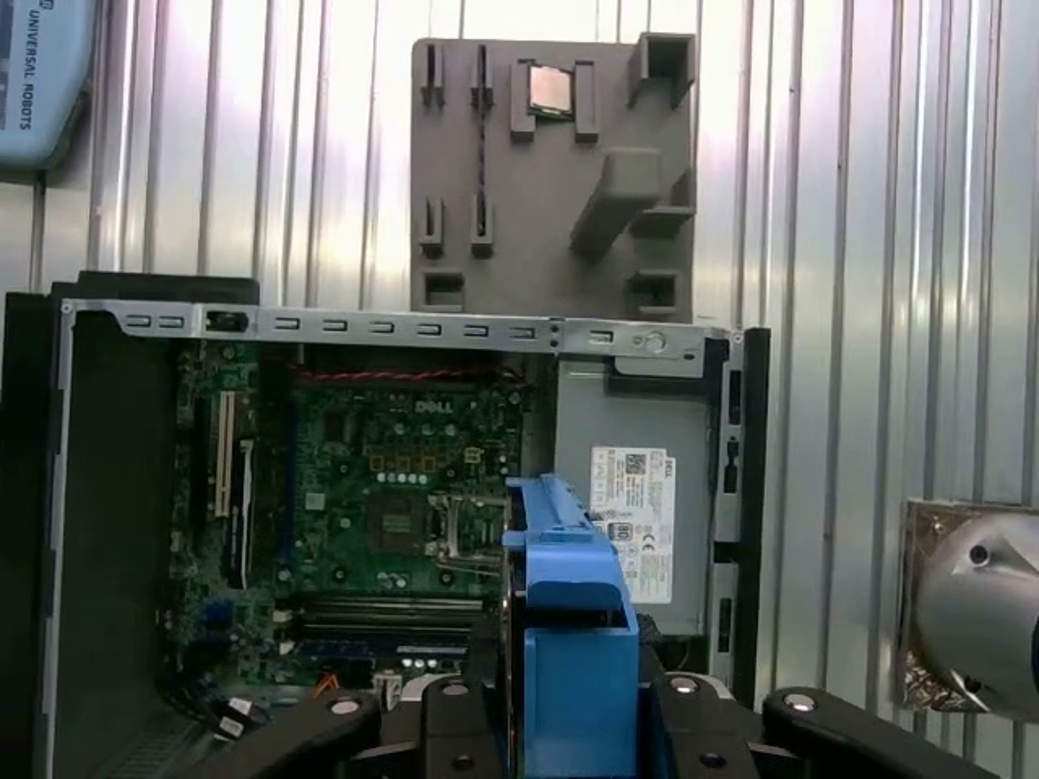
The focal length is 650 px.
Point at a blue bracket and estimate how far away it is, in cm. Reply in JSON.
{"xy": [578, 661], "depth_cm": 11.6}
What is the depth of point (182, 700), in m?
0.406
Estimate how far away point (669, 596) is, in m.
0.322
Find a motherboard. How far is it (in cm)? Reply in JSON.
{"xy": [336, 526], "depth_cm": 45.4}
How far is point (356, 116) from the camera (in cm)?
47.8
